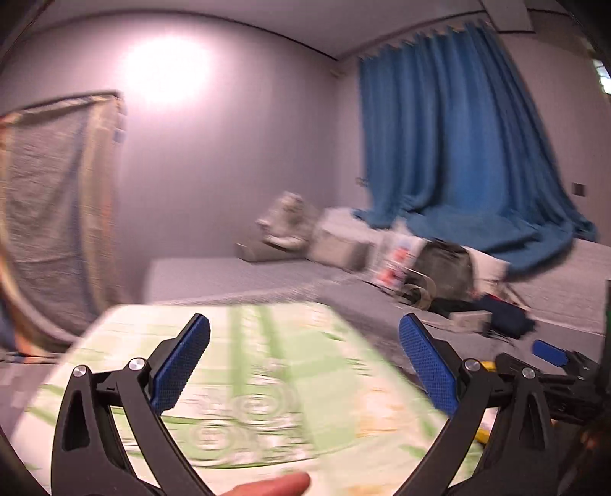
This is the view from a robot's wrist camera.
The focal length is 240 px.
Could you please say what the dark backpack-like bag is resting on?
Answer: The dark bag is resting on the grey sofa-like seating.
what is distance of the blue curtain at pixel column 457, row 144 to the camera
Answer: 1.38 m.
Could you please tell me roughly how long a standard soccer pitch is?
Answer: A standard soccer pitch is roughly 105 metres long.
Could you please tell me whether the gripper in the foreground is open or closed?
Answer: It is open.
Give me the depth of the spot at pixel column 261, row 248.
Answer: 1.94 m.
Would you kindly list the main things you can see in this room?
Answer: There is a blue curtain, a long grey sofa with cushions and bags on it, a green and white patterned surface, a hanging cloth on the left, and a black gripper with blue pads.
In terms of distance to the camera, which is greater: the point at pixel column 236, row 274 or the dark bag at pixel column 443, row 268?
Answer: The point at pixel column 236, row 274.
